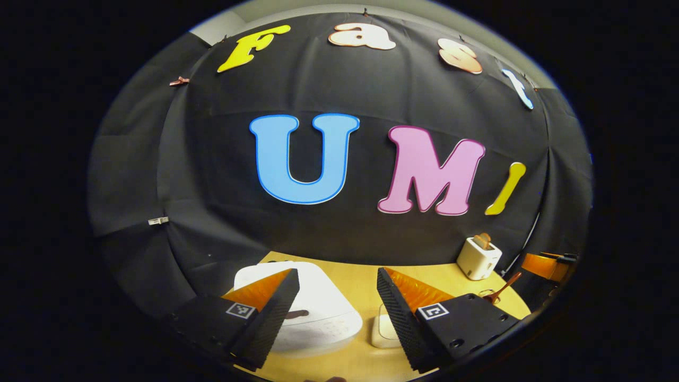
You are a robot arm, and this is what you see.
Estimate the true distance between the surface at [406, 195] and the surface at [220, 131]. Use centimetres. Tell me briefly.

approx 68.6 centimeters

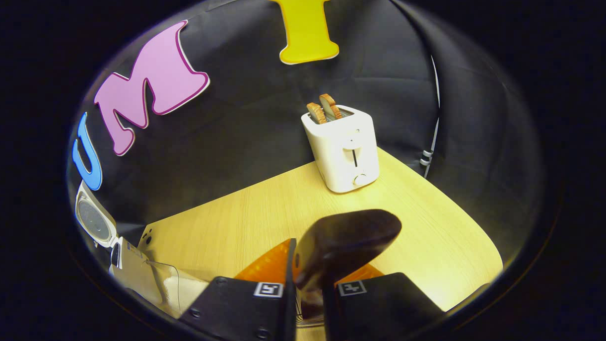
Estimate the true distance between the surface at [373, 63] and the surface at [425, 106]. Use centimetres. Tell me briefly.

approx 22.1 centimeters

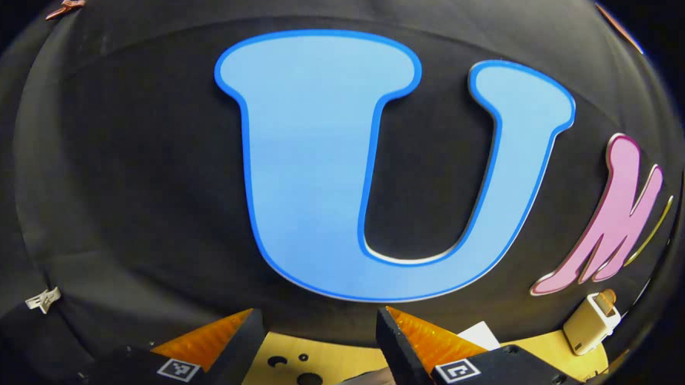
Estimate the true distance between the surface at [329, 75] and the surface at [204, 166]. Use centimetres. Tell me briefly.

approx 15.7 centimeters

